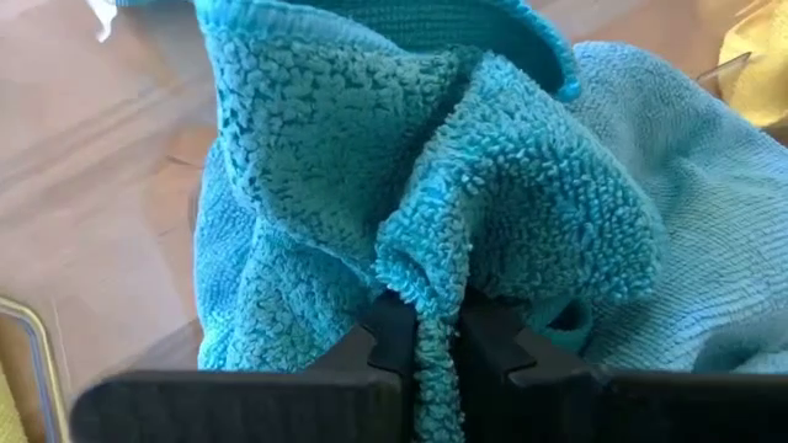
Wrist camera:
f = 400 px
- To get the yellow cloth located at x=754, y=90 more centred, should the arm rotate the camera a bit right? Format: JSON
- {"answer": "yes"}
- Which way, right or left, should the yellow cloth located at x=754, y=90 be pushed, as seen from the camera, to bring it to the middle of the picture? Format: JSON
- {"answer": "left"}
